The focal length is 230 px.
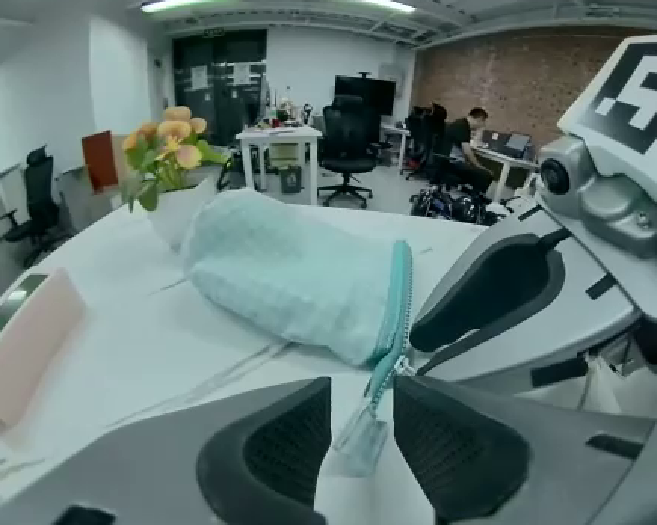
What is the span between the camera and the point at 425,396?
2.74 inches

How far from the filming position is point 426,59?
10.946 ft

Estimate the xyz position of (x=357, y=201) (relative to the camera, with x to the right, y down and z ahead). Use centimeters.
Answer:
(31.2, -68.9, 248.7)

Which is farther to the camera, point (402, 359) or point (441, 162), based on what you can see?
point (441, 162)

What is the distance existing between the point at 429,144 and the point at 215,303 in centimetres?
277.7

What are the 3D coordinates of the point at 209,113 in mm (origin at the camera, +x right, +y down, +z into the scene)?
(-2334, -2806, 3738)

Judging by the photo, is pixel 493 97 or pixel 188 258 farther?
pixel 493 97

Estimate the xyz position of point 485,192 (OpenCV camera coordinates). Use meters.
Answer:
(1.597, -0.742, 1.960)

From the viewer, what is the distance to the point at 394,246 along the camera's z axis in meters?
0.208

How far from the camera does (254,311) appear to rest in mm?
142

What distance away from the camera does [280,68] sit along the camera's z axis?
3.438m

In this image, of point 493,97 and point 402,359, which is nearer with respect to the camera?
point 402,359

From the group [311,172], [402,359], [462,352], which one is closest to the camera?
[462,352]

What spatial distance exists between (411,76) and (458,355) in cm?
534.9

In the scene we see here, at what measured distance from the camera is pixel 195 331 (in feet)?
0.522

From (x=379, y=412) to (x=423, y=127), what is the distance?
3.079 metres

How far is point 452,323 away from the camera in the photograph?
12.4 centimetres

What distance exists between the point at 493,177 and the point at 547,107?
3.579ft

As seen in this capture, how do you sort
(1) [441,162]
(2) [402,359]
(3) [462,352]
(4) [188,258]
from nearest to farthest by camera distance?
(3) [462,352] < (2) [402,359] < (4) [188,258] < (1) [441,162]

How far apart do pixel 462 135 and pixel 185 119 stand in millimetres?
2577

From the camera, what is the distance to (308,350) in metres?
0.145

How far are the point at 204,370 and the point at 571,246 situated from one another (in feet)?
0.707

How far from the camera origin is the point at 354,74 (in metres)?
3.591
